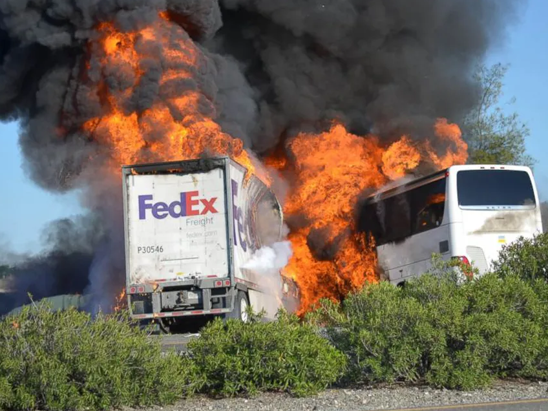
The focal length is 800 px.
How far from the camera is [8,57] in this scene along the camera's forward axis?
23.9 metres

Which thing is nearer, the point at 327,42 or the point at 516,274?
the point at 516,274

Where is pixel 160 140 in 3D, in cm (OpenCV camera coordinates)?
(-301, -173, 2150)

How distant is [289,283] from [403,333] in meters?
11.8

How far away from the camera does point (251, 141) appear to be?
25.8 metres

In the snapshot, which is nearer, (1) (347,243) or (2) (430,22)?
(1) (347,243)

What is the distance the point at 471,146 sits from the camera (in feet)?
121

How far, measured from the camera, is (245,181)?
1830cm

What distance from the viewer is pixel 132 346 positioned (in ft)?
30.7

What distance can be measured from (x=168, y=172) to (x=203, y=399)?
8.21 metres

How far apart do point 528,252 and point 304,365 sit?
13.0 ft

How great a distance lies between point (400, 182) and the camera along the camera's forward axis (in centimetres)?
2335

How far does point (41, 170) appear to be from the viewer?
2346 cm

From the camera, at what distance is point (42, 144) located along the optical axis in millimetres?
23565

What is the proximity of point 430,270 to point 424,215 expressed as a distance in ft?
18.8

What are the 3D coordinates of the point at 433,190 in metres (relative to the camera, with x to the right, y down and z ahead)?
(3.61, -0.34, 17.94)

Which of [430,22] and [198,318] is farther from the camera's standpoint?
[430,22]

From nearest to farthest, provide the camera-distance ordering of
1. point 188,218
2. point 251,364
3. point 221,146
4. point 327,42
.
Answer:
point 251,364 < point 188,218 < point 221,146 < point 327,42

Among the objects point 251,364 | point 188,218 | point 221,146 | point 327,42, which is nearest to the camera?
point 251,364

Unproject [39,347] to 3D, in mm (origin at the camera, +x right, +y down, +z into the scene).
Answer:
(-2626, 1599, 9127)

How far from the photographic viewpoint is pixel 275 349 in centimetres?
962

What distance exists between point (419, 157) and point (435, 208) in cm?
710

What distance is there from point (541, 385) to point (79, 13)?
56.3 feet
